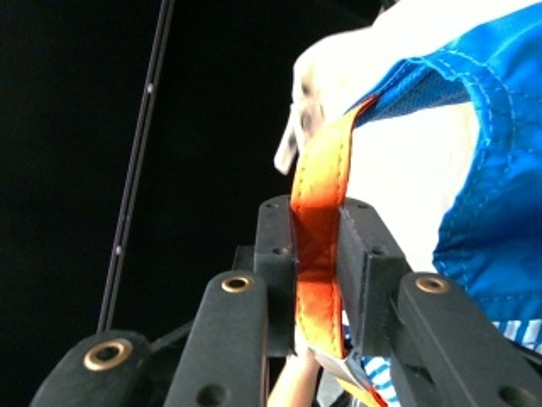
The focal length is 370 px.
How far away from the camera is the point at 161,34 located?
46.45 inches

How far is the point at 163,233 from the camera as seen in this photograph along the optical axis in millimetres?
1242

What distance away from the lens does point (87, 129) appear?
1136 mm

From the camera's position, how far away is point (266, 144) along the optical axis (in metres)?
1.349

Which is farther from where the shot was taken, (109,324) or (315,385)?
(109,324)

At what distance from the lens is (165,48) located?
1.192 m

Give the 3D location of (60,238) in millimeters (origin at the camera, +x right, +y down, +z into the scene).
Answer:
(-640, 106, 1134)

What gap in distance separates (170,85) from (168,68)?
5.4cm

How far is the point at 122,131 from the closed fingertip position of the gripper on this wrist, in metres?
1.184

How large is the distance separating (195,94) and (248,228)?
49.9cm

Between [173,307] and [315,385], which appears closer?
[315,385]

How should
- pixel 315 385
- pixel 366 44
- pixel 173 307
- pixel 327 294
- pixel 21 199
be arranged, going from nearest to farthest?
pixel 327 294 → pixel 366 44 → pixel 315 385 → pixel 21 199 → pixel 173 307

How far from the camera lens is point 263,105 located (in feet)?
4.380

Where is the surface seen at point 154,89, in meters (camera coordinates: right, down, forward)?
(-0.372, -0.368, 1.193)

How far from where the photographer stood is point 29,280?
111.5cm

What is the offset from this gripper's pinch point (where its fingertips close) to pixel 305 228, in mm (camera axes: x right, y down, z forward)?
(-1, 1, 3)

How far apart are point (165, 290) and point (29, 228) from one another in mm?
447

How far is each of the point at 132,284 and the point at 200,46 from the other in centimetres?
82.0

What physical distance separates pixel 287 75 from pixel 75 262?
3.134 ft

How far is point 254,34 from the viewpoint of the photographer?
130.8 centimetres

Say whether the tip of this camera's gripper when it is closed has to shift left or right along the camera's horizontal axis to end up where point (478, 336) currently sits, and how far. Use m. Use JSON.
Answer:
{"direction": "right", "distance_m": 0.019}

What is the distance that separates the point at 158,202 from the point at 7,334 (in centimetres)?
57.9

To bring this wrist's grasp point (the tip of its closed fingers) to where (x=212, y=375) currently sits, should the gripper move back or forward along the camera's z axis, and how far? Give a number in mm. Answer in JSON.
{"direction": "back", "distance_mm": 61}

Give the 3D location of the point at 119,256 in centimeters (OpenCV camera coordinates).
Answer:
(-48.1, 17.0, 118.2)

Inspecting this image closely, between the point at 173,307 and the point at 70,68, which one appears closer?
the point at 70,68

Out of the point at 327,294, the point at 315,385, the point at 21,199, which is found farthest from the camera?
the point at 21,199

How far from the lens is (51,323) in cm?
114.5
